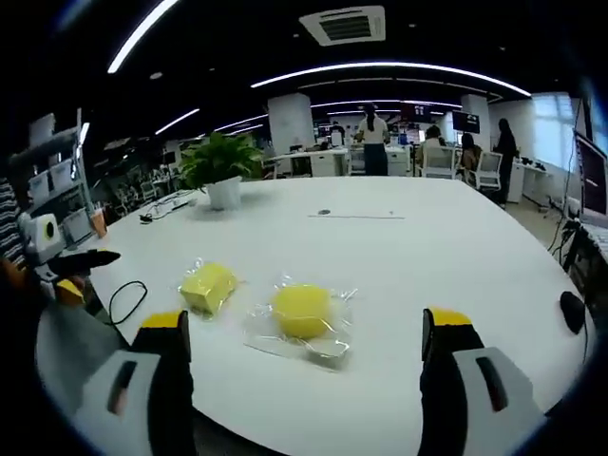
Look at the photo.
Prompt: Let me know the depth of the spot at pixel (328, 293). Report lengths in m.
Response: 0.259 m

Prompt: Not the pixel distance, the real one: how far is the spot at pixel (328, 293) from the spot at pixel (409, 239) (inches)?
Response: 10.6 in

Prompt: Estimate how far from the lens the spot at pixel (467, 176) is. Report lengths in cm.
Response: 209.6 cm

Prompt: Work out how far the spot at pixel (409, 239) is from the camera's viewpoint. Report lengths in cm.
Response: 41.7 cm

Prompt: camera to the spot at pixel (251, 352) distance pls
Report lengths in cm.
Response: 21.4 cm

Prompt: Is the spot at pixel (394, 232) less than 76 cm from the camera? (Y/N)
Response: Y

